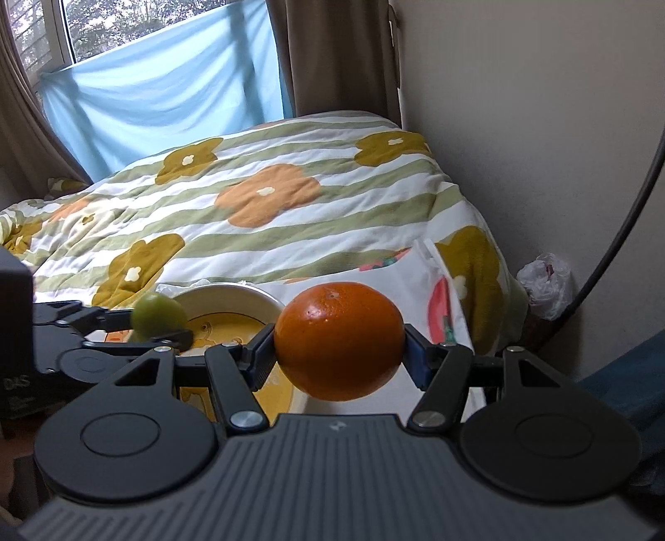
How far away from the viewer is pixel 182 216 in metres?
0.773

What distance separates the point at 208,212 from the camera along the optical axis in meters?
0.767

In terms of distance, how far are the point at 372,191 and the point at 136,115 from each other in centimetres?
129.2

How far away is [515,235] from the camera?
2.483 feet

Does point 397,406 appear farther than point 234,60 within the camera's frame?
No

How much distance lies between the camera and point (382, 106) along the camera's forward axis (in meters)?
1.290

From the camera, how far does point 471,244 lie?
552mm

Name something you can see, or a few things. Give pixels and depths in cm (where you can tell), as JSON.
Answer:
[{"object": "black cable", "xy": [624, 233]}, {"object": "bowl", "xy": [233, 298], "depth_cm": 29.4}, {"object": "crumpled plastic bag", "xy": [547, 283], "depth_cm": 58.8}, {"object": "wall", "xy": [520, 125], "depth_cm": 60.9}]

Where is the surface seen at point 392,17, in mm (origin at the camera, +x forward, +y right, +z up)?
(963, 227, 960)

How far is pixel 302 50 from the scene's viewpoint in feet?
3.540

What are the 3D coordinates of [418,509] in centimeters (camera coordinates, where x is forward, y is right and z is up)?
(3.4, 1.2, -3.8)

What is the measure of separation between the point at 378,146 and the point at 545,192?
512mm

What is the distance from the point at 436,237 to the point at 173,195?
77.7 cm

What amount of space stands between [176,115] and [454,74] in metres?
1.252

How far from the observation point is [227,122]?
1368mm

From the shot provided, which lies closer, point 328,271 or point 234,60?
point 328,271

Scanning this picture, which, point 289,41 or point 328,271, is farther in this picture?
point 289,41

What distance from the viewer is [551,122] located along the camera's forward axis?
502 millimetres
